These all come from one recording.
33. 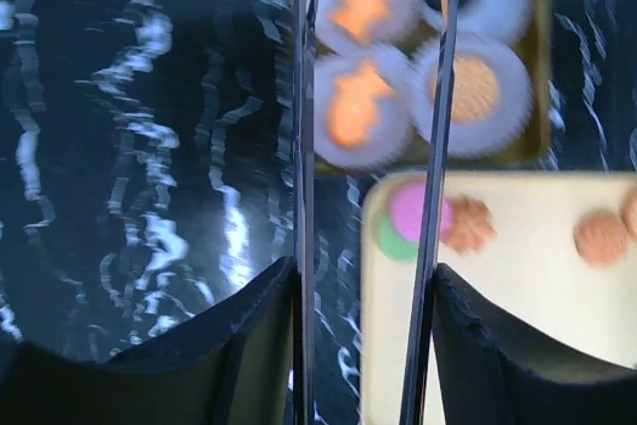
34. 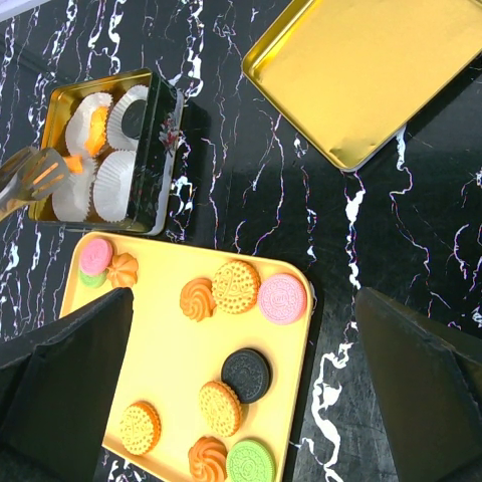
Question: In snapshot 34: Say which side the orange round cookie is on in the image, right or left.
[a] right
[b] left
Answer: b

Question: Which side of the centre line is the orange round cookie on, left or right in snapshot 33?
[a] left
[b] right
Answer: b

